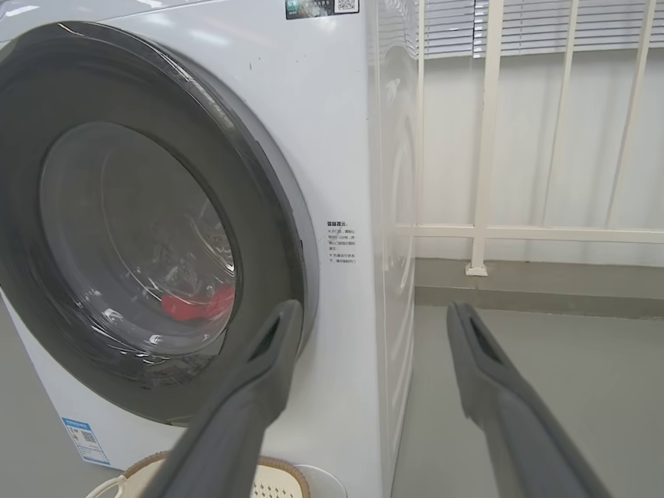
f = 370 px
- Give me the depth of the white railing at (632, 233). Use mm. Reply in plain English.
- From the viewpoint of this photo, the white railing at (632, 233) is 1115 millimetres away.
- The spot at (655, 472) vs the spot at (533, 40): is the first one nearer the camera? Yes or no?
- yes
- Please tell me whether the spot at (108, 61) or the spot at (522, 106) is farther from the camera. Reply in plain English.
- Between the spot at (108, 61) and the spot at (522, 106), the object deeper in the scene is the spot at (522, 106).
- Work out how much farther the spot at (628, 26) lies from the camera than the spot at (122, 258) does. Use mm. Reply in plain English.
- The spot at (628, 26) sits deeper in the scene than the spot at (122, 258), by 416 millimetres.
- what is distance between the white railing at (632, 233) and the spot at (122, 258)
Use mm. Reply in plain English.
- The spot at (122, 258) lies at a distance from the white railing at (632, 233) of about 1405 millimetres.
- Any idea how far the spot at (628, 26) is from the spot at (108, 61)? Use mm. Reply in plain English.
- distance from the spot at (628, 26) to the spot at (108, 61) is roughly 1342 millimetres
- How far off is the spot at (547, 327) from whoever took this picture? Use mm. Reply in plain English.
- In camera coordinates, the spot at (547, 327) has a depth of 1072 millimetres.
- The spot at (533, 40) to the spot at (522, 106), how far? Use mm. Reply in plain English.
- The distance of the spot at (533, 40) from the spot at (522, 106) is about 193 millimetres.
